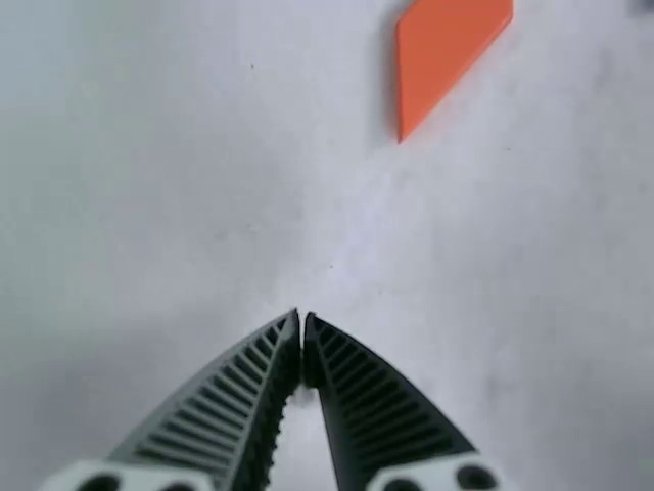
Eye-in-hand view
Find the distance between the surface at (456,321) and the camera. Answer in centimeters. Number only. 15.0
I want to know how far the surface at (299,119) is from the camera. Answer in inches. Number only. 5.9
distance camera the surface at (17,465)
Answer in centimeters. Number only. 16.1
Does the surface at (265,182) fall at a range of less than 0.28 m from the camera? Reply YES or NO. YES
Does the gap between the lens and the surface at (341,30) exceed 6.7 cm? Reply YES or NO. YES
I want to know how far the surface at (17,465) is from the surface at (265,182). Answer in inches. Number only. 5.2
